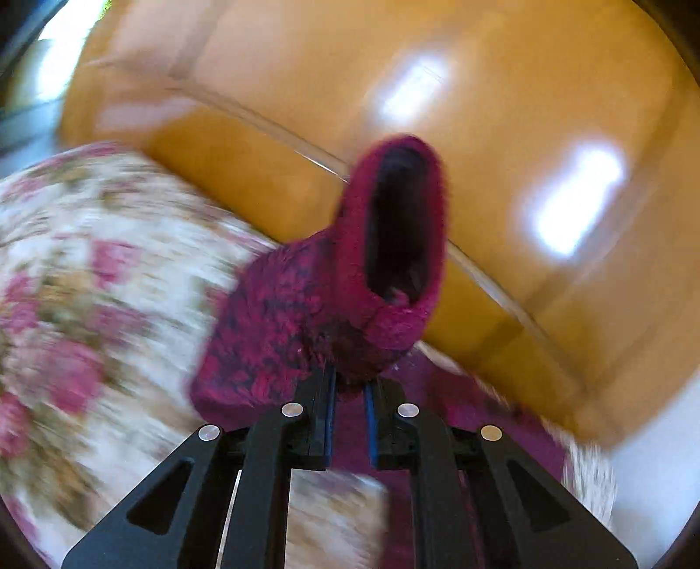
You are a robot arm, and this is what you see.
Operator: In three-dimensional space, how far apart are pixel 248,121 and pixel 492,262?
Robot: roughly 49.2 cm
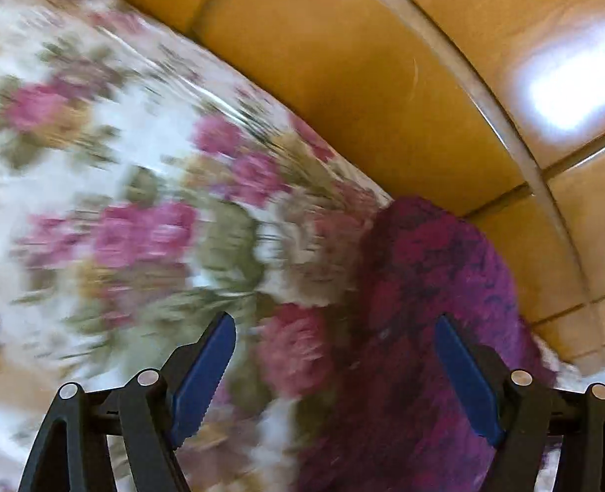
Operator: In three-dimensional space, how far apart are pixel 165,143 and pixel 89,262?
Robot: roughly 7.3 cm
